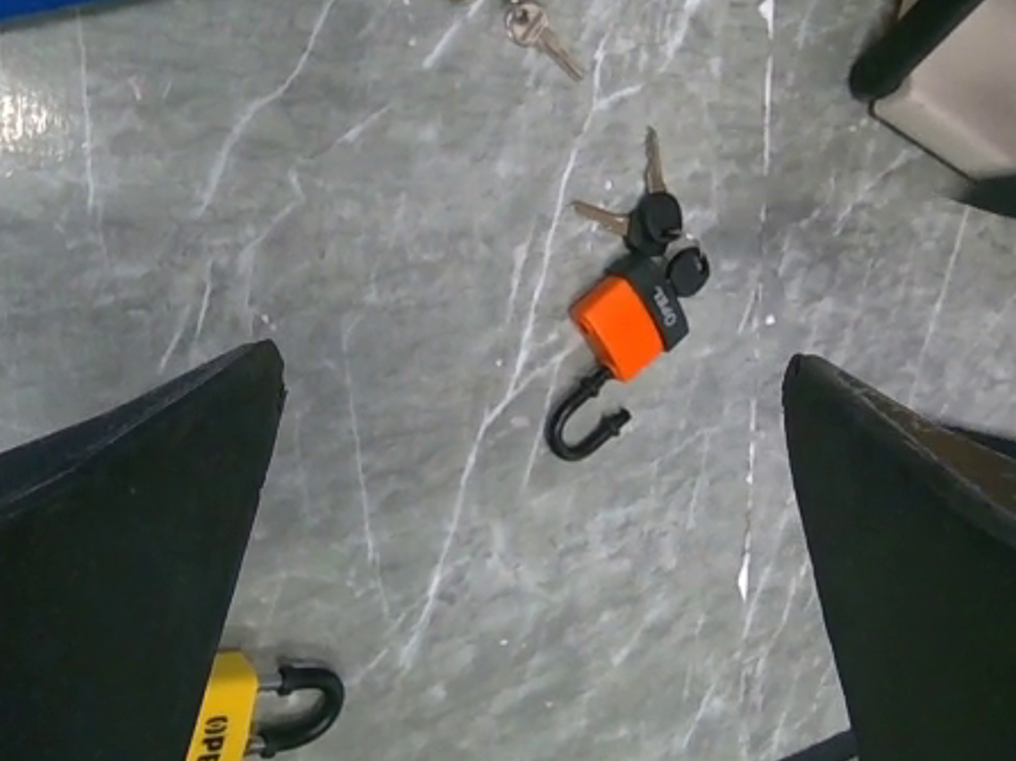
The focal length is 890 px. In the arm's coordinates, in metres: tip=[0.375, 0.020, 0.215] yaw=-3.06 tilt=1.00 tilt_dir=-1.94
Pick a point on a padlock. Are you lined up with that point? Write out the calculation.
Padlock: pixel (228, 737)
Spot straight below the gripper: (235, 300)
Error right in the image ≈ -0.007 m
Error up in the image ≈ -0.148 m
Image right, in the arm's axes = (cos(yaw), sin(yaw)) = (cos(-3.06), sin(-3.06)) = (-0.997, -0.082)
Image up, in the arm's axes = (-sin(yaw), cos(yaw)) = (0.082, -0.997)
Move = error right * image right + error up * image up = -0.007 * (-0.997, -0.082) + (-0.148) * (0.082, -0.997) = (-0.005, 0.148) m
Goal = tip + move = (0.375, 0.020) + (-0.005, 0.148) = (0.370, 0.168) m
Distance to move = sqrt((-0.005)^2 + 0.148^2) = 0.148 m
Lined up (within 0.02 m)? 0.148 >= 0.02, so no
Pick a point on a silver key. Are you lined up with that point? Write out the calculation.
Silver key: pixel (530, 30)
Spot straight below the gripper: (235, 300)
Error right in the image ≈ 0.118 m
Error up in the image ≈ 0.112 m
Image right, in the arm's axes = (cos(yaw), sin(yaw)) = (cos(-3.06), sin(-3.06)) = (-0.997, -0.082)
Image up, in the arm's axes = (-sin(yaw), cos(yaw)) = (0.082, -0.997)
Move = error right * image right + error up * image up = 0.118 * (-0.997, -0.082) + 0.112 * (0.082, -0.997) = (-0.108, -0.121) m
Goal = tip + move = (0.375, 0.020) + (-0.108, -0.121) = (0.267, -0.101) m
Distance to move = sqrt((-0.108)^2 + (-0.121)^2) = 0.162 m
Lined up (within 0.02 m)? 0.162 >= 0.02, so no
